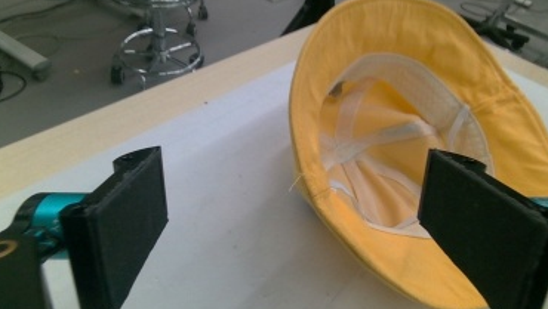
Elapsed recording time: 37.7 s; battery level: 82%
Q: Which sits in front relative to the camera, the yellow hat @ 422,120 or the spot at 301,139?
A: The spot at 301,139
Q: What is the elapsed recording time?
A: The elapsed recording time is 37.7 s.
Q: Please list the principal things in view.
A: Yellow hat, table, black gripper jaws, wheeled stool base
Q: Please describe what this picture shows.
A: A yellow hat with a pale lining lies on a white table with a light wooden edge, between the black jaws of a gripper, with the wheeled base of a stool on the grey floor behind.
Q: Which object lies further away from the lens, the spot at 378,108 or the spot at 347,253?
A: The spot at 378,108
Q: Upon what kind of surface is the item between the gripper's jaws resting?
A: A white tabletop
